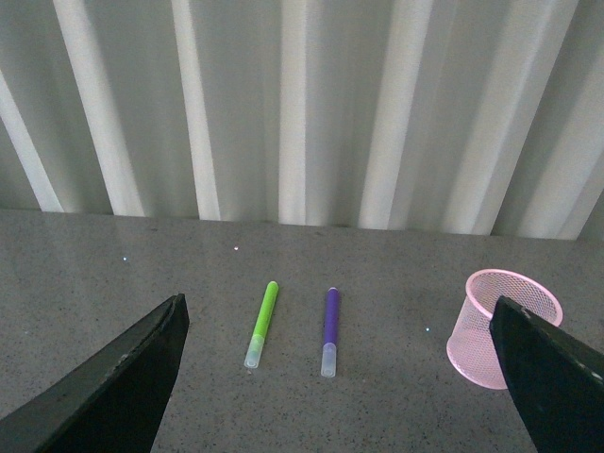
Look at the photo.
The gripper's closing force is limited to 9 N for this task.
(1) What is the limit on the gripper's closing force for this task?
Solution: 9 N
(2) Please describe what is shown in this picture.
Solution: A green marker, a purple marker and a pink cup-shaped container rest on a dark grey surface in front of a pale pleated backdrop, with dark gripper fingers visible at both sides.
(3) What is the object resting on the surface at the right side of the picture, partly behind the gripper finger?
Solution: A pink cup-shaped container
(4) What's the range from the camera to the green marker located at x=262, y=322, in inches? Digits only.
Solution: 17.9
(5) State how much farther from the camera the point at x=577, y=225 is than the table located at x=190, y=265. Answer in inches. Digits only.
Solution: 4.3
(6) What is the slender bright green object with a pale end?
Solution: It appears to be a marker.
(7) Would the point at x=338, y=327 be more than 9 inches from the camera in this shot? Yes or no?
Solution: yes
